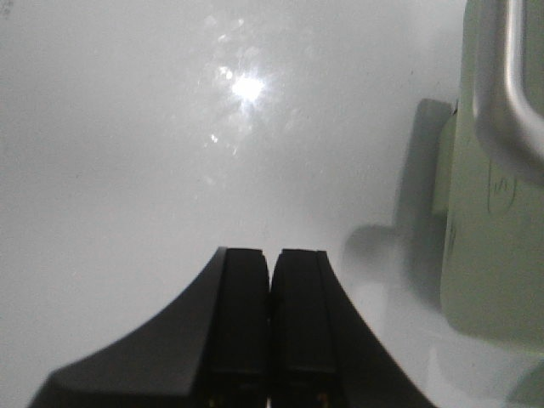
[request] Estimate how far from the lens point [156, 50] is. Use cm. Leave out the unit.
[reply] 37.8
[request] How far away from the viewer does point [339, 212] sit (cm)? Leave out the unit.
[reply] 36.2
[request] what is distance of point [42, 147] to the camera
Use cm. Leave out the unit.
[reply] 34.3
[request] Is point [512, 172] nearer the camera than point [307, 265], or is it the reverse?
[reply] point [307, 265]
